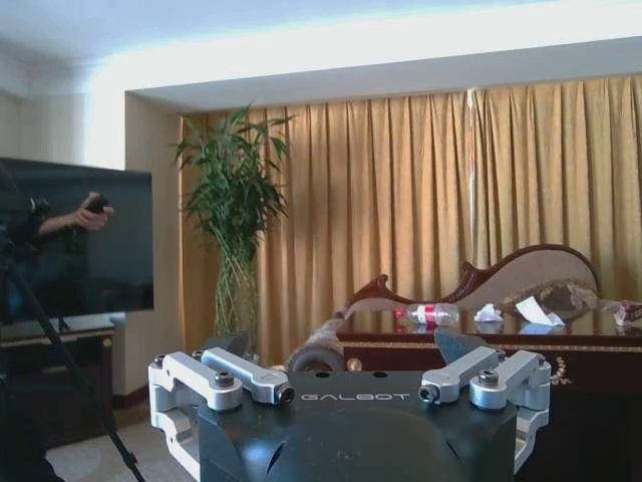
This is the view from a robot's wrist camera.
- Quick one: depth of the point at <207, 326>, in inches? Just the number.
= 139.9
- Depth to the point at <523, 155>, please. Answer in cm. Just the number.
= 315.2
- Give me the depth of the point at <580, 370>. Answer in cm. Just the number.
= 106.4
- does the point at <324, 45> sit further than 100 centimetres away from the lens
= Yes.
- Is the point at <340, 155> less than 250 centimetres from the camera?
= No.
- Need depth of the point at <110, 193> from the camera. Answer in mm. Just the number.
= 2435
